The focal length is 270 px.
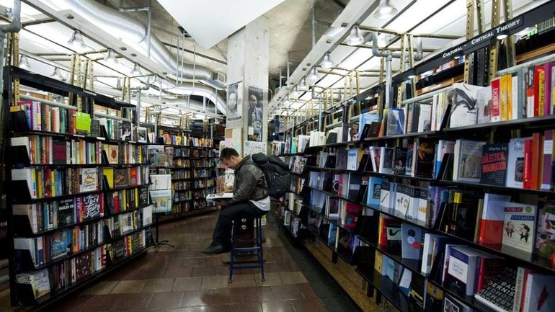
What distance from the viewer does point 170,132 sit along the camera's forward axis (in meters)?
7.50

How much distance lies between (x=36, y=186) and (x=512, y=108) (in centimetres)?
375

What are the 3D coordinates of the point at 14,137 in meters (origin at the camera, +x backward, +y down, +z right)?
(-2.52, -0.18, -2.46)

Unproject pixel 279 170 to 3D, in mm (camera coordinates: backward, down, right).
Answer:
(-3625, 194, 24)

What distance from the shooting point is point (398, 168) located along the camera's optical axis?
2.38 metres

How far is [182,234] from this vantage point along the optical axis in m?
5.46

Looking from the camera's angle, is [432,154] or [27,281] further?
[27,281]

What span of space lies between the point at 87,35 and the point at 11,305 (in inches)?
107

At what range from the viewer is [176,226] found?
20.1 feet

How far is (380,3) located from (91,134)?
337 cm

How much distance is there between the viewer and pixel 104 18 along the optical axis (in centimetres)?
374

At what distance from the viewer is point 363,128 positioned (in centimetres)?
281

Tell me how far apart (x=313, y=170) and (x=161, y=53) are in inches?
144

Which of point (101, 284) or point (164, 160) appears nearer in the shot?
point (101, 284)

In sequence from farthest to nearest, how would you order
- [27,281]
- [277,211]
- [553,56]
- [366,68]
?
[277,211]
[366,68]
[27,281]
[553,56]

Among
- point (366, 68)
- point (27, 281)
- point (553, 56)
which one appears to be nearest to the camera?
point (553, 56)

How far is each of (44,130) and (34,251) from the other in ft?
3.78

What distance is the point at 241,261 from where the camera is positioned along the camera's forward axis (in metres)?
4.00

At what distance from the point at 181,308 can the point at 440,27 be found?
4.91 metres

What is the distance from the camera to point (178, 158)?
7.12 m

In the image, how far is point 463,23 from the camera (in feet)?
12.1

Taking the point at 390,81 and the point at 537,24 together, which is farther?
the point at 390,81

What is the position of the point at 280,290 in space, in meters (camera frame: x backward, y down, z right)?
(-3.19, 1.60, 0.04)
